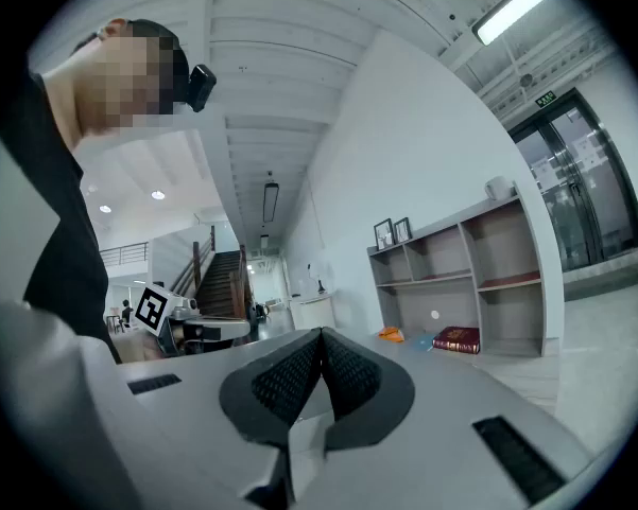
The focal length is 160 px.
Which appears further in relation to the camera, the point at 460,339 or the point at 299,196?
the point at 299,196

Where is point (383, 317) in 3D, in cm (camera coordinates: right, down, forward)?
(43.4, 42.4, 99.4)

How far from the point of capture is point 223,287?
3713mm

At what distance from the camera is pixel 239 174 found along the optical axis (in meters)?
2.129

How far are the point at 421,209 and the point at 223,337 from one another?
38.57 inches

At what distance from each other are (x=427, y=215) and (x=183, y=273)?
4.472 metres

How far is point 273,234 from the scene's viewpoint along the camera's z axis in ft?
15.476

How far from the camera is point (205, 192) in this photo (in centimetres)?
368.1

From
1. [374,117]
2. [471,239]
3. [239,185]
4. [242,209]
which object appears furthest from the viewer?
[242,209]

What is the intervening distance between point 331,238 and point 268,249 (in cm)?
344.9

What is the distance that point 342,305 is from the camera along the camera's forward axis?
180.4 centimetres

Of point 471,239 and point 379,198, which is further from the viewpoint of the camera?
point 379,198

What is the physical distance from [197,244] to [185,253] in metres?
0.788

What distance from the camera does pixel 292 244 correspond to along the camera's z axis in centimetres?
377.8

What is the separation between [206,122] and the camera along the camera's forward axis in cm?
106.0

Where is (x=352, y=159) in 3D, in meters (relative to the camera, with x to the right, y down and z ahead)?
(0.293, -0.837, 1.261)

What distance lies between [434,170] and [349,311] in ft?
4.856

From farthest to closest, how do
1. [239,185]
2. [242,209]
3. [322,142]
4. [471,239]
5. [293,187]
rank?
1. [242,209]
2. [293,187]
3. [239,185]
4. [322,142]
5. [471,239]

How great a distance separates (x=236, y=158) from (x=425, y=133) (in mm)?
2147

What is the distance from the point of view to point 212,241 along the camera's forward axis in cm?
529.4

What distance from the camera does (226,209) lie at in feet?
8.685

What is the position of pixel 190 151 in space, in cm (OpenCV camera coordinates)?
(-257.9, -206.1, 237.3)
